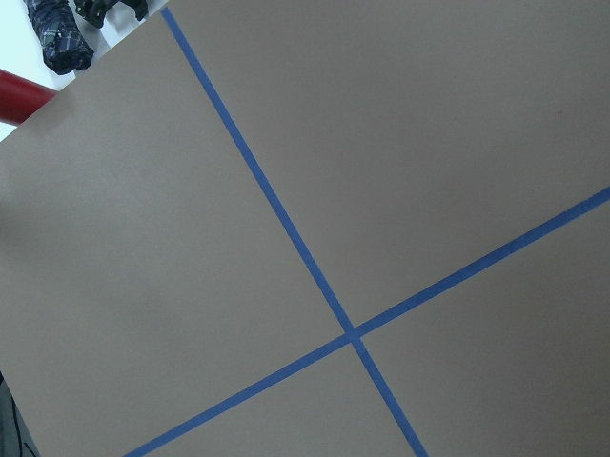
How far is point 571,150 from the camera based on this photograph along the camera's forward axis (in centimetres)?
37.8

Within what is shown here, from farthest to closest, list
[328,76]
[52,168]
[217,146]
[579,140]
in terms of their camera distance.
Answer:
[52,168]
[217,146]
[328,76]
[579,140]

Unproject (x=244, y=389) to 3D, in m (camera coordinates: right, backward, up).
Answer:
(-0.062, -0.451, -0.162)

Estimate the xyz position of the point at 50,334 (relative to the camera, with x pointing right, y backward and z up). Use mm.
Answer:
(-295, -512, -120)

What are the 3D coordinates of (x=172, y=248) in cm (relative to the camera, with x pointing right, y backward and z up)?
(-14.2, -47.2, -1.9)

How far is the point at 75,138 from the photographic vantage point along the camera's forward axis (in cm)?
50.5

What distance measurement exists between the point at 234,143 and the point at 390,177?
0.162 metres

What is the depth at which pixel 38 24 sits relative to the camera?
583 mm

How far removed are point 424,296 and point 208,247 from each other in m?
0.222

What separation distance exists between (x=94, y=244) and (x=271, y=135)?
23.6cm

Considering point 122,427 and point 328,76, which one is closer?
point 328,76

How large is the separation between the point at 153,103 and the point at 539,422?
1.596ft

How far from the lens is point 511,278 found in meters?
0.389

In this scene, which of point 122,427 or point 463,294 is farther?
point 122,427

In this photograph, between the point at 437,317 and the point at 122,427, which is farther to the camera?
the point at 122,427

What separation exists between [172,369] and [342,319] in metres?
0.194

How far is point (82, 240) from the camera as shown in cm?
50.1

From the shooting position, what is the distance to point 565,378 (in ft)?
1.240

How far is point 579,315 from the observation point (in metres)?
0.376

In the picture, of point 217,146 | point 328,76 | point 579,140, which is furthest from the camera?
point 217,146

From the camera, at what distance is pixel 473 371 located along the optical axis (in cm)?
39.7

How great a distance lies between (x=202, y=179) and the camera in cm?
46.4

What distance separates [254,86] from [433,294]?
0.270 meters
